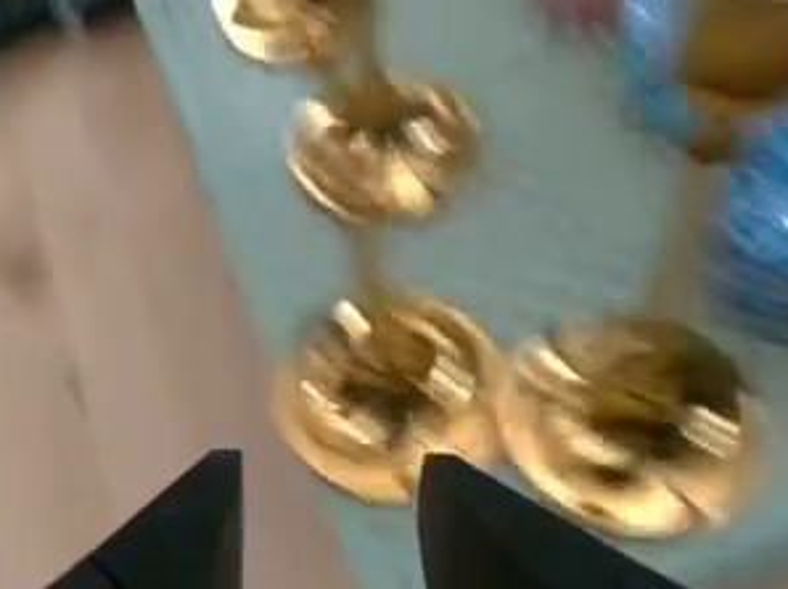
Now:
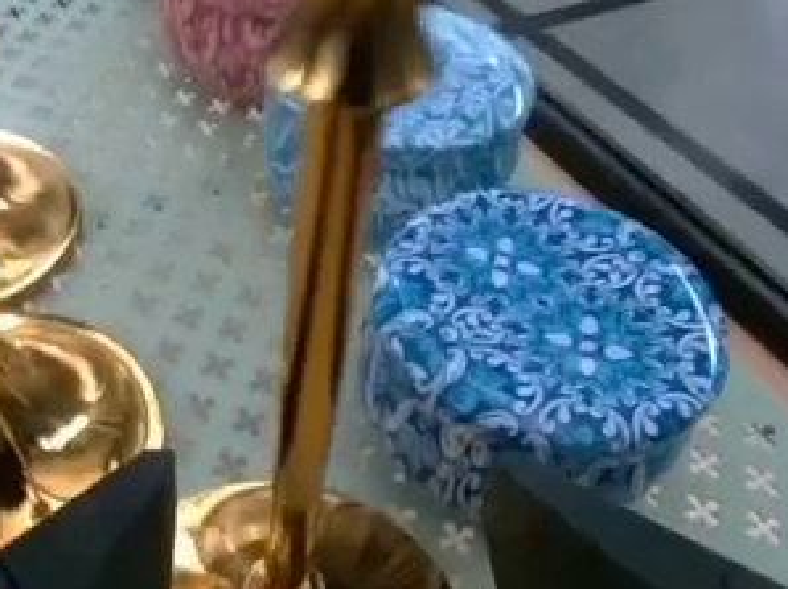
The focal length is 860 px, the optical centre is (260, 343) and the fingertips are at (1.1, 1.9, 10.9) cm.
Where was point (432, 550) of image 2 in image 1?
[741, 361]
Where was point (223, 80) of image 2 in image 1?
[586, 10]
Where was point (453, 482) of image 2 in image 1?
[767, 313]
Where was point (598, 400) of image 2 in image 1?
out of view
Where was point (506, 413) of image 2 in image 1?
out of view
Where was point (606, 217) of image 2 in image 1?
out of view
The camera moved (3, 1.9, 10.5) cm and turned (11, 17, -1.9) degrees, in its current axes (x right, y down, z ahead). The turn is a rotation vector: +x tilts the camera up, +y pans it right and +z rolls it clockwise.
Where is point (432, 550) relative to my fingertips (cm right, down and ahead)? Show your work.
Match in image 1: (741, 361)
Lens distortion: too large to triangulate
Estimated depth ≈ 15.9 cm
Right of the camera = (x − centre x) × depth / focal length = (432 − 260) × 15.9 / 860 = 3.2 cm
Down from the camera = (y − centre y) × depth / focal length = (550 − 343) × 15.9 / 860 = 3.8 cm
Offset = (right, down, depth) − fingertips = (3.2, 3.8, 15.9) − (1.1, 1.9, 10.9) = (2.1, 1.9, 5.0) cm
Between the fingers? no
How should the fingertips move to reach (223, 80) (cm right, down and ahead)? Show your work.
Match in image 1: (586, 10)
Lens distortion: small
Corrected for the turn = (586, 10) rotated by (-11, -17, 1.9) degrees = (314, 210)
Disparity in y = 210 − 80 = 130 px
Pixels from centre = 210 − 343 = -133 px
Depth = (focal length × move down − pixels from centre × move ahead) / disparity = (860 × 1.9 − (-133) × 10.5) / 130 = (1634 − (-1396.5)) / 130 = 3030.5 / 130 = 23.3 cm
Right of the camera = (x − centre x) × depth / focal length = (223 − 260) × 23.3 / 860 = -1.0 cm
Down from the camera = (y − centre y) × depth / focal length = (80 − 343) × 23.3 / 860 = -7.1 cm
Offset = (right, down, depth) − fingertips = (-1.0, -7.1, 23.3) − (1.1, 1.9, 10.9) = (-2.1, -9.0, 12.4) cm
Between the fingers? no
